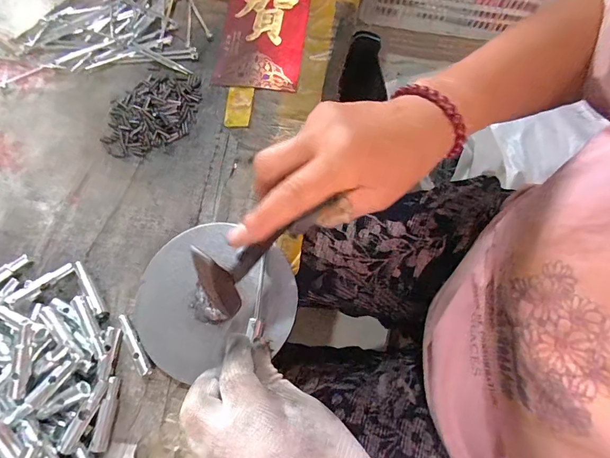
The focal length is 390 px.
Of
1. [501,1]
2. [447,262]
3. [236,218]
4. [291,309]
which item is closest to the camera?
[291,309]

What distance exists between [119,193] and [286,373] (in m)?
0.239

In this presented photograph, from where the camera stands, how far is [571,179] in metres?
0.290

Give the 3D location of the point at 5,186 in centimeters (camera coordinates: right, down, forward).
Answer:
(-27.4, -3.9, 35.3)

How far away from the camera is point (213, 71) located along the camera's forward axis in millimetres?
392

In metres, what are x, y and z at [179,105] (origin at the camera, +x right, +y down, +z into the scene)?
(-0.120, -0.119, 0.370)

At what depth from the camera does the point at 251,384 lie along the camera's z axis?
0.245m

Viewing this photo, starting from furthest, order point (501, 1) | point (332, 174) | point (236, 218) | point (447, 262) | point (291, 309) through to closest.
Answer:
1. point (501, 1)
2. point (447, 262)
3. point (236, 218)
4. point (291, 309)
5. point (332, 174)

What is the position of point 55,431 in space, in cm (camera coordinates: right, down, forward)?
(-17.9, 14.5, 27.6)

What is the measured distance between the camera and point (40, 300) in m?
0.318

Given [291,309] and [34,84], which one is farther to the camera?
[34,84]

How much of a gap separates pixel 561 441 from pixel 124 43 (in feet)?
1.651

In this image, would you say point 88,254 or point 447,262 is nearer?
point 88,254

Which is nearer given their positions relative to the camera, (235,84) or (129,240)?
(129,240)

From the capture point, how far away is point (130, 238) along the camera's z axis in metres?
0.335

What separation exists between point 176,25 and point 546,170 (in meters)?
0.794

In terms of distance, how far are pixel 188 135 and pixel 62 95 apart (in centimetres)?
14.0

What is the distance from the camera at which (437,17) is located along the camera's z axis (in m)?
1.100

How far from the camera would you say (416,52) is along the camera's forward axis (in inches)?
42.85

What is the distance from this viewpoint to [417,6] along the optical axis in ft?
3.560

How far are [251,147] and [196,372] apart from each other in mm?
200

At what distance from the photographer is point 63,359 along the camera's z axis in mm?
289

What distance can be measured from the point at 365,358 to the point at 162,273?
0.272 metres
